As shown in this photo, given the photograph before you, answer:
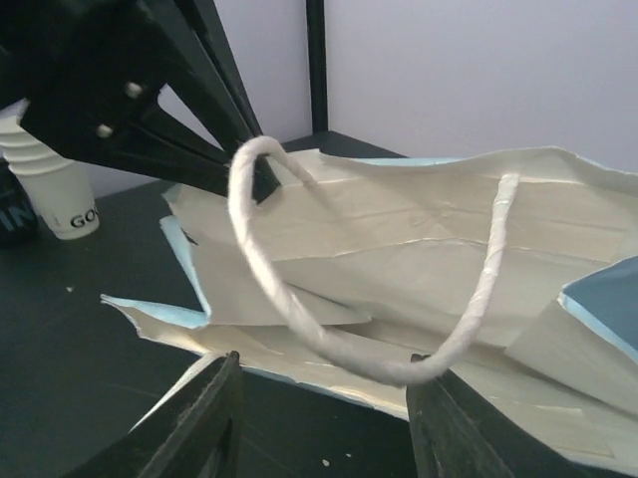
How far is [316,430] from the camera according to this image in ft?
0.973

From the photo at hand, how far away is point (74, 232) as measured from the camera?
55.3cm

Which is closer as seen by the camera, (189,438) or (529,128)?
(189,438)

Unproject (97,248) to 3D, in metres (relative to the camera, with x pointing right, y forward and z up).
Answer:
(-0.299, 0.533, -0.011)

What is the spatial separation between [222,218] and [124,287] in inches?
13.67

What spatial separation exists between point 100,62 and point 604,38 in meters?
0.580

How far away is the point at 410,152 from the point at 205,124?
70.7cm

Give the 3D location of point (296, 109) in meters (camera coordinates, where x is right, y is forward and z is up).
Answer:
(-0.044, 0.928, 0.313)

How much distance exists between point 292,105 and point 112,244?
1.791ft

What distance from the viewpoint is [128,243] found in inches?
21.30

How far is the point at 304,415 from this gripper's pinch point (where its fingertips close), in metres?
0.237

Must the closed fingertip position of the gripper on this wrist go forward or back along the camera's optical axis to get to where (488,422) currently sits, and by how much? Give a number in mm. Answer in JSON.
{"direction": "back", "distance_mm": 35}

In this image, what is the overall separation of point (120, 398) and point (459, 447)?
0.341 m

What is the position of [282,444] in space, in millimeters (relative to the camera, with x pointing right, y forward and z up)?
(-24, 289, -152)

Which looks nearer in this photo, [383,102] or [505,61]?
[505,61]

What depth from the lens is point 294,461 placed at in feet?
0.911

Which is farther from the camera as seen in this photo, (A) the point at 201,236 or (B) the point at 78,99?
(A) the point at 201,236

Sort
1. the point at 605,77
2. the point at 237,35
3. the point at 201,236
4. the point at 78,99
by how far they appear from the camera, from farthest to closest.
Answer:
1. the point at 237,35
2. the point at 605,77
3. the point at 201,236
4. the point at 78,99

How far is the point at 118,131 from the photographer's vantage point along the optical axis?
13.9cm

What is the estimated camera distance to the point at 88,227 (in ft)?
1.849

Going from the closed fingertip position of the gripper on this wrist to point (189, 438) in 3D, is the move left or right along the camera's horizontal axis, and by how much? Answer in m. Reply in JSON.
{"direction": "left", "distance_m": 0.023}

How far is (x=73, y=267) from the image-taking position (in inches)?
19.62

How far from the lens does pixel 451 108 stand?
676 millimetres

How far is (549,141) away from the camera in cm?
56.5

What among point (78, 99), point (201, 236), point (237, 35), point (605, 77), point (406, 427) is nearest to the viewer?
point (78, 99)

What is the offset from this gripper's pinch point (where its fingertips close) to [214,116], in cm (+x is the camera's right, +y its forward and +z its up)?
(-3.7, 3.9, 7.6)

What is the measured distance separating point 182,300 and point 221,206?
0.295 metres
